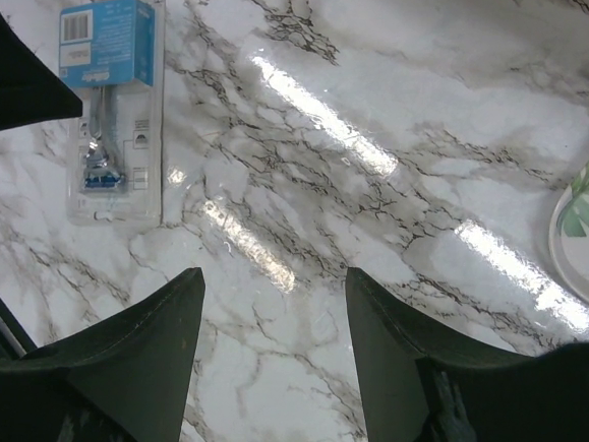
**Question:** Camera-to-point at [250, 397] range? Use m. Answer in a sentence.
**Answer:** In camera coordinates, the point at [250, 397] has a depth of 0.314 m.

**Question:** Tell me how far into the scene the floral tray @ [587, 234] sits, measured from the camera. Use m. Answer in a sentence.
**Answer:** The depth of the floral tray @ [587, 234] is 0.241 m.

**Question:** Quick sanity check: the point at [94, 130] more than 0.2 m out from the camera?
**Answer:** yes

